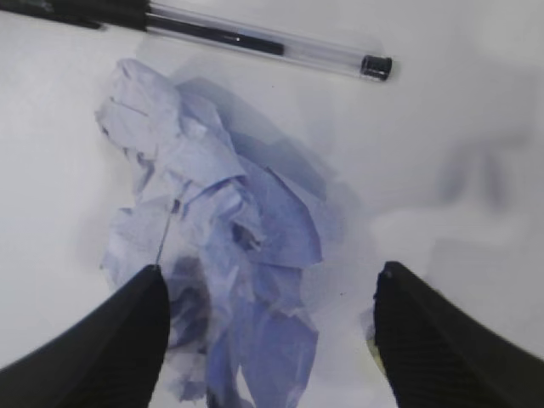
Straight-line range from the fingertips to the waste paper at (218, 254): 2.6 cm.
